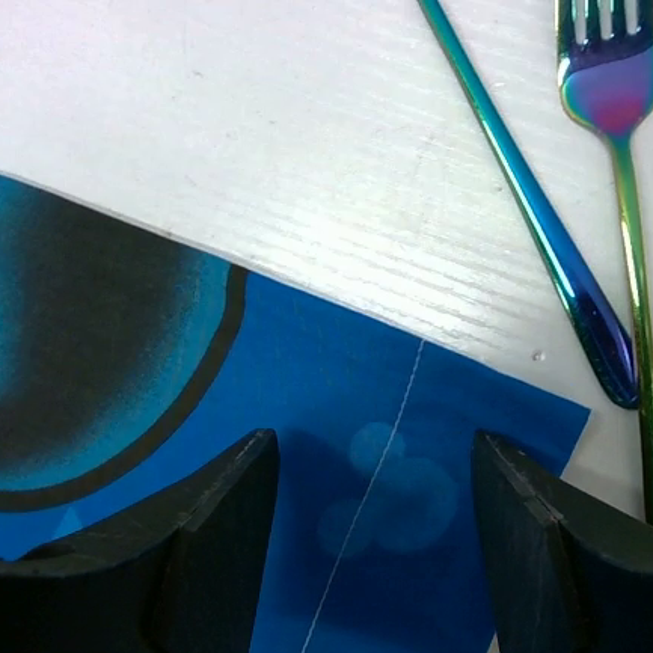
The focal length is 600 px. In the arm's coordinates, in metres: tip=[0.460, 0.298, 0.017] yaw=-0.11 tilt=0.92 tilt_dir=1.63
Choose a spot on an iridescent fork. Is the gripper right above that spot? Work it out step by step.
Iridescent fork: pixel (619, 181)
Where the gripper would land: (377, 440)
Offset right in the picture: about 0.061 m
Offset up in the picture: about 0.064 m
Picture right, in the arm's axes = (cos(yaw), sin(yaw)) = (cos(-0.11), sin(-0.11)) = (0.994, -0.110)
Picture up, in the arm's axes = (-sin(yaw), cos(yaw)) = (0.110, 0.994)
Move = offset right * picture right + offset up * picture up = 0.061 * (0.994, -0.110) + 0.064 * (0.110, 0.994) = (0.068, 0.057) m
Goal = tip + move = (0.460, 0.298) + (0.068, 0.057) = (0.528, 0.355) m
Distance to move = sqrt(0.068^2 + 0.057^2) = 0.089 m
Lined up (within 0.02 m)? 0.089 >= 0.02, so no
